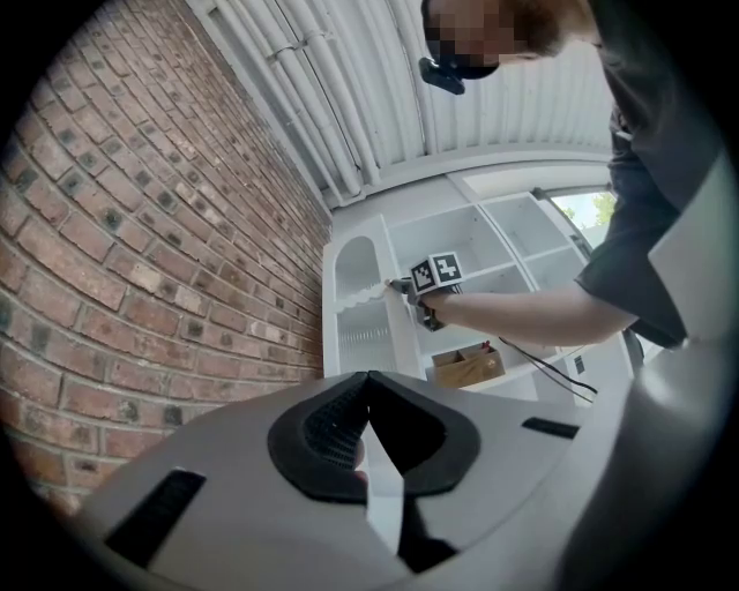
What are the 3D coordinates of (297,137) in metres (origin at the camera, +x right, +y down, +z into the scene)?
(-0.484, -1.039, 0.918)

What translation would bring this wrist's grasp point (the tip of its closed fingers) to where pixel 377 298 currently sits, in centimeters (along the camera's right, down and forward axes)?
(2.1, -2.4, 44.6)

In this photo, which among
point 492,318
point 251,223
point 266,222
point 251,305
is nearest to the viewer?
point 492,318

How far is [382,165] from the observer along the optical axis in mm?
1361

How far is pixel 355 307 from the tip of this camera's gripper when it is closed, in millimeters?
474

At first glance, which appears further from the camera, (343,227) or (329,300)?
(343,227)

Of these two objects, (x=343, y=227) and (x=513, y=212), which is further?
(x=343, y=227)

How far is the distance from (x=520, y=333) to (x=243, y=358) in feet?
1.93

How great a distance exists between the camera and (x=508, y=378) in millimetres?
353

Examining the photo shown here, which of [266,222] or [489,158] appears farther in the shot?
[489,158]

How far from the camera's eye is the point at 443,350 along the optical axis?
64.5 centimetres

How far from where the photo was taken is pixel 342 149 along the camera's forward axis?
34.51 inches

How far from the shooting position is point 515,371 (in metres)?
0.39

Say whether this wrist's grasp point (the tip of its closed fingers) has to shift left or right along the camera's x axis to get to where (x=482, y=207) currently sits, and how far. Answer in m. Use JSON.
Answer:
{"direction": "right", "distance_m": 0.467}

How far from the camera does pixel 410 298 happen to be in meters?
0.38

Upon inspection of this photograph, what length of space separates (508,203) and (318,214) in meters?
1.11

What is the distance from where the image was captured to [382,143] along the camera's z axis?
3.885 ft

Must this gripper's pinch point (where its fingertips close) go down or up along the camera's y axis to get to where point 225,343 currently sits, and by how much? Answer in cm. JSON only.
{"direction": "down", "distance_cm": 7.6}

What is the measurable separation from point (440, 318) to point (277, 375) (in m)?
0.49

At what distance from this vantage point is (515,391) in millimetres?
460

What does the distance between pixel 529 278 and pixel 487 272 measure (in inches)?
5.48

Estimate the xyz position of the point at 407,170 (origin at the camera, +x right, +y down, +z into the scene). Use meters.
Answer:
(0.327, -1.000, 1.277)

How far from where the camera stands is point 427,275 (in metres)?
0.32

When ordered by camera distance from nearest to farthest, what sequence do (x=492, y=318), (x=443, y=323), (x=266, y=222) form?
(x=492, y=318) → (x=443, y=323) → (x=266, y=222)

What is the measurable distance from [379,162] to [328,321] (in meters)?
1.46

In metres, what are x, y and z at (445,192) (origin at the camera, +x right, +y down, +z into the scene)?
(0.609, -0.768, 1.206)

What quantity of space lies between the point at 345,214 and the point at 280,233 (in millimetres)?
889
